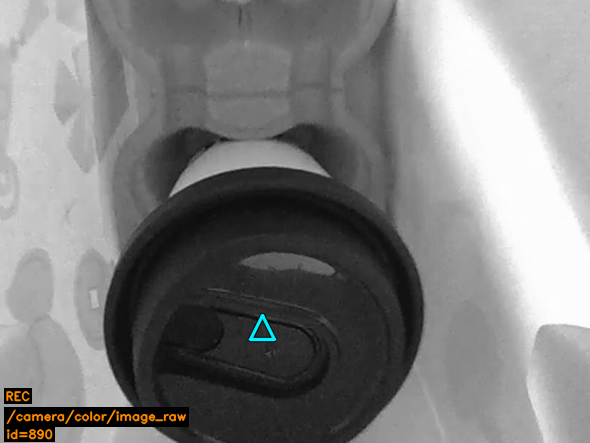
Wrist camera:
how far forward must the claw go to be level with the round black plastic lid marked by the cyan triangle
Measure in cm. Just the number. 4.3
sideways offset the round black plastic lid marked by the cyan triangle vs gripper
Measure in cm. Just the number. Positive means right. -0.5
